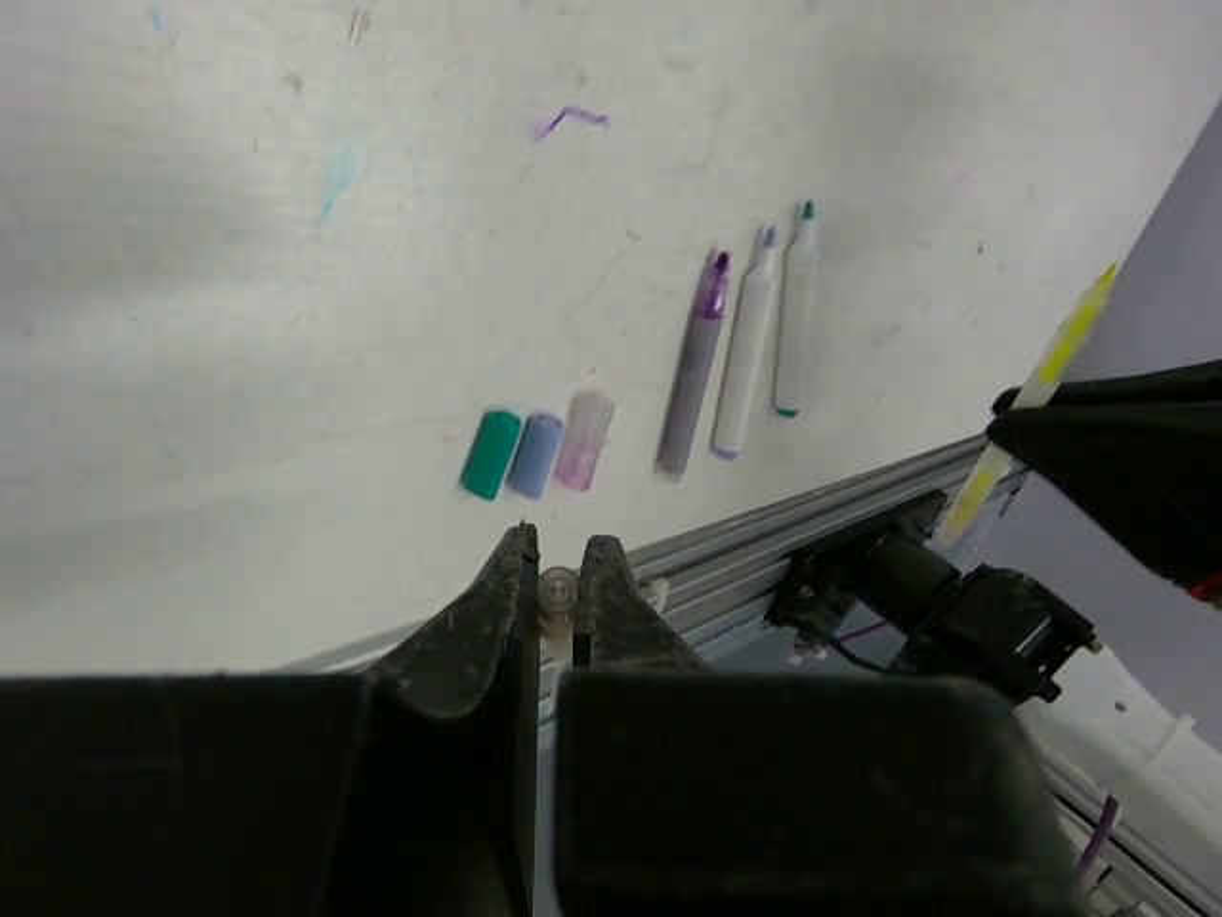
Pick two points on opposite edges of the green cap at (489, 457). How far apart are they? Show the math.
Real size ≈ 3.1 cm
Edge pixels: (476, 494), (507, 411)
Apparent size = √((507 − 476)² + (494 − 411)²) = 89 px
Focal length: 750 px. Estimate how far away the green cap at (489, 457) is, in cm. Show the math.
Depth = focal length × real size ÷ apparent size = 750 × 3.1 ÷ 89 = 26.1 cm
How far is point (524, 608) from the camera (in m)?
0.102
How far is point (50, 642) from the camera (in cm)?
20.4
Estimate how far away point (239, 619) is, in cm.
23.9
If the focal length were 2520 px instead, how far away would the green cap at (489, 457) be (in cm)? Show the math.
Depth = focal length × real size ÷ apparent size = 2520 × 3.1 ÷ 89 = 87.8 cm
